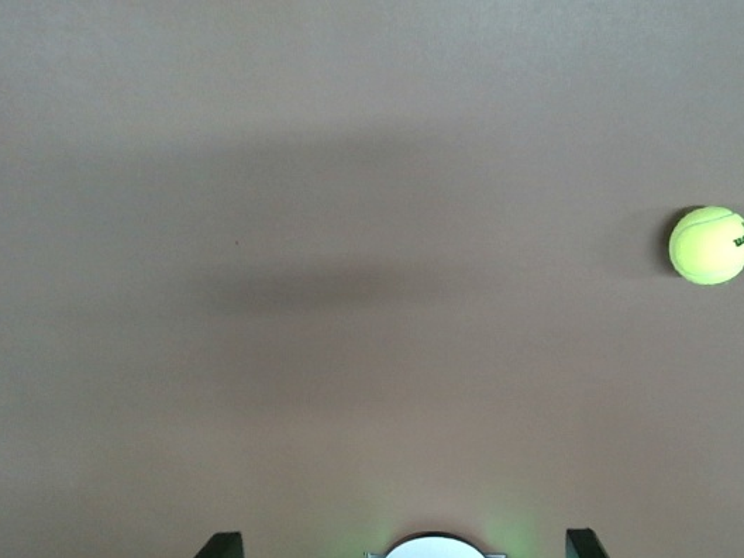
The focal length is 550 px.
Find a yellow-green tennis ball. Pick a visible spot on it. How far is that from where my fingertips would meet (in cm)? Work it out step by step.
Where the fingertips would meet: pixel (405, 538), depth ~ 16.4 cm
Yellow-green tennis ball: pixel (712, 245), depth ~ 46.7 cm
Ahead = object depth - fingertip depth = 46.7 - 16.4 = 30.3 cm
Right of the fingertips ~ 24.4 cm
Down from the fingertips ~ -14.1 cm
Straight-line distance = sqrt(ahead**2 + right**2 + down**2) = sqrt(30.3**2 + 24.4**2 + (-14.1)**2) = 41.4 cm
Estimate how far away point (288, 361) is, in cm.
58.8
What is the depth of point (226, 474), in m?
0.66
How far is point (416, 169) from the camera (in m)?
0.49
